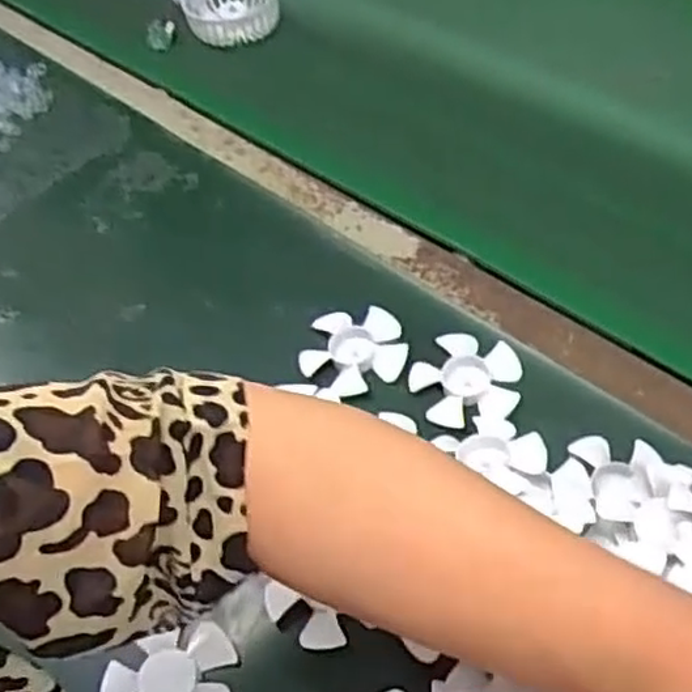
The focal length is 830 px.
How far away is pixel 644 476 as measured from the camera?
1.507 ft

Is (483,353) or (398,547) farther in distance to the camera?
(483,353)

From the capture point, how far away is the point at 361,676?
0.433m

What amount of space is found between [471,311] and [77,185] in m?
0.344

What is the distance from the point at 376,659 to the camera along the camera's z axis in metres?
0.435

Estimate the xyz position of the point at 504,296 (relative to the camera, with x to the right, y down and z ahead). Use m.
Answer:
(0.113, -0.034, 0.586)

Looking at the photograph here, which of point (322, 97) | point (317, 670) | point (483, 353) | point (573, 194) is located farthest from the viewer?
point (322, 97)

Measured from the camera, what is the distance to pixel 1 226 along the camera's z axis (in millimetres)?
686

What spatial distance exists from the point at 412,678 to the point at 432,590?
167 millimetres

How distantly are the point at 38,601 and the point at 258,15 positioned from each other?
657 mm

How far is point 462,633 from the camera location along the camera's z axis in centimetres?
28.3

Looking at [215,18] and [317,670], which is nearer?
[317,670]

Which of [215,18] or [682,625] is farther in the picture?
[215,18]

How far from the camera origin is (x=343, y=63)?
79.2 centimetres

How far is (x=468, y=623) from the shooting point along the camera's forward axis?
0.279 metres

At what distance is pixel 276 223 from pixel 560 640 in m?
0.452

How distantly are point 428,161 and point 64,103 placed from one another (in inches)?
12.72

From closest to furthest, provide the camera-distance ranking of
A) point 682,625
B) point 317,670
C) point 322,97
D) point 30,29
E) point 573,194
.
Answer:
point 682,625 < point 317,670 < point 573,194 < point 322,97 < point 30,29

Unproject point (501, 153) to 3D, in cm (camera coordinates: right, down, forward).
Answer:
(12.6, -15.3, 67.3)

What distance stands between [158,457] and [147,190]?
1.417 ft

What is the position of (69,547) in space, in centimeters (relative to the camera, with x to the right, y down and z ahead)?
(-9.4, 7.0, 28.6)

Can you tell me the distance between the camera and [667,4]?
2.548 ft

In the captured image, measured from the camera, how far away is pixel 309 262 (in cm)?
61.7
